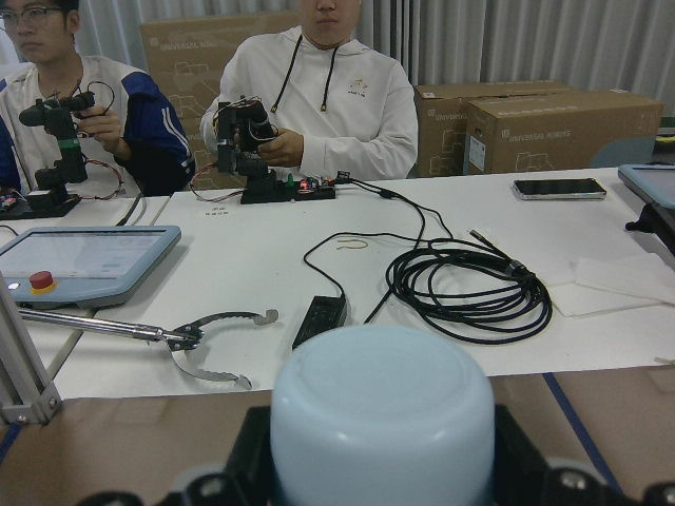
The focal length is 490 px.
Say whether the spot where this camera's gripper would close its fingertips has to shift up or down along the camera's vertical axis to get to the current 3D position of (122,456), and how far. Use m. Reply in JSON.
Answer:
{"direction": "down", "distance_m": 0.109}

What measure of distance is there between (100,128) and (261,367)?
84.8 centimetres

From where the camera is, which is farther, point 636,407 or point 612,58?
point 612,58

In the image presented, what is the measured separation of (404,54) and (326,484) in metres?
3.23

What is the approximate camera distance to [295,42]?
1.32 metres

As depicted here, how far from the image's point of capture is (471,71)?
312.9cm

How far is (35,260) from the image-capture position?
0.79m

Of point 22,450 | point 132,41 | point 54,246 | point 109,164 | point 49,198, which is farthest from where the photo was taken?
point 132,41

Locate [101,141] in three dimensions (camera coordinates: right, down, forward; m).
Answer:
(-0.580, -0.272, 1.195)

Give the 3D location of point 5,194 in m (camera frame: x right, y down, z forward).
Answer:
(-0.851, -0.149, 1.244)

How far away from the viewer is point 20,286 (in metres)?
0.71

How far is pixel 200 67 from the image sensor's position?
2590mm

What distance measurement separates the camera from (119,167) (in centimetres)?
133.6

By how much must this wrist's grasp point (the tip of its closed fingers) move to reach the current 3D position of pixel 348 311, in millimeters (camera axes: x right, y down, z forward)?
(1, 24, 522)

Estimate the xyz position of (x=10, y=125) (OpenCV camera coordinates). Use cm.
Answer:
(-86.4, -33.3, 127.8)

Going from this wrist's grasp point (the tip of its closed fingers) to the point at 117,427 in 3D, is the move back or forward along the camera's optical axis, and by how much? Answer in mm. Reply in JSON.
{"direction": "forward", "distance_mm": 266}

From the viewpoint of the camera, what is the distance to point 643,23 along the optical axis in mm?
3058

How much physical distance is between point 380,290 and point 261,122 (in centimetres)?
54.1

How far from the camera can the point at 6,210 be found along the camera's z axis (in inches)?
40.21

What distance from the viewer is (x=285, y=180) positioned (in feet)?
3.60

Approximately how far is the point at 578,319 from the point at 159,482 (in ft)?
1.75

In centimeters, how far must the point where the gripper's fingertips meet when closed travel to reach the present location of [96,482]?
32.2

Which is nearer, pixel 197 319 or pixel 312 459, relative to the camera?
pixel 312 459

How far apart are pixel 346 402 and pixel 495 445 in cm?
4.9

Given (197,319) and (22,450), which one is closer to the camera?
(22,450)

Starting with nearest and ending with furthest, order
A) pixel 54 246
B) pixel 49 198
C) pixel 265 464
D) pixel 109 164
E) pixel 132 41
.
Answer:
pixel 265 464
pixel 54 246
pixel 49 198
pixel 109 164
pixel 132 41

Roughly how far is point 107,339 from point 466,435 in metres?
0.64
